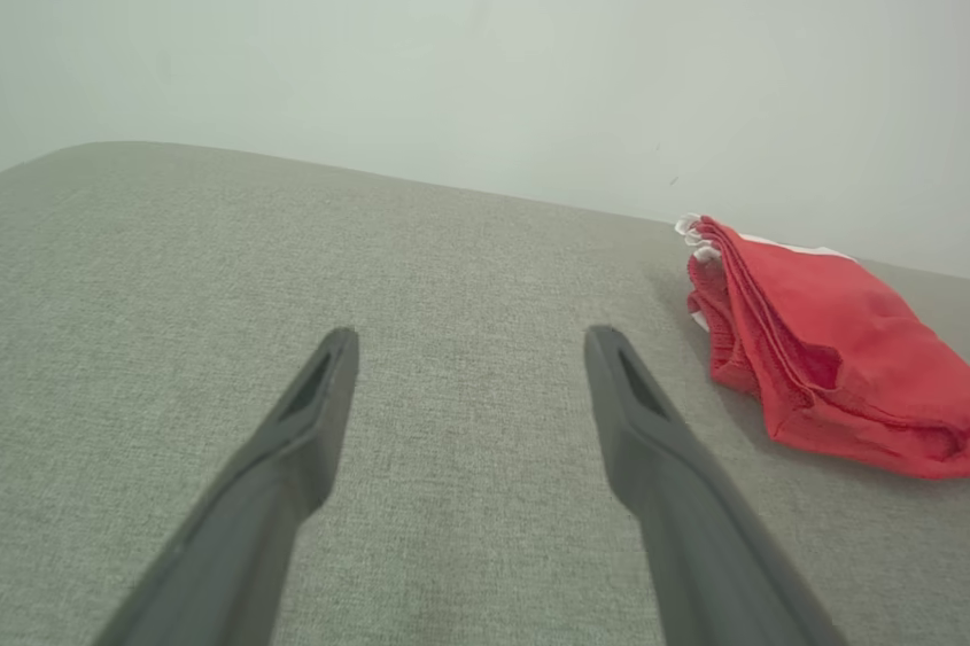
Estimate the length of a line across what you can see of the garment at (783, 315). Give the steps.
True size ≈ 18.6 cm
Edge pixels: (686, 219), (948, 478)
Apparent size = sqrt((948 - 686)^2 + (478 - 219)^2) = 368 px
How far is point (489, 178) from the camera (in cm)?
66.6
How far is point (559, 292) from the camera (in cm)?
34.1
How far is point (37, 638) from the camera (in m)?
0.160
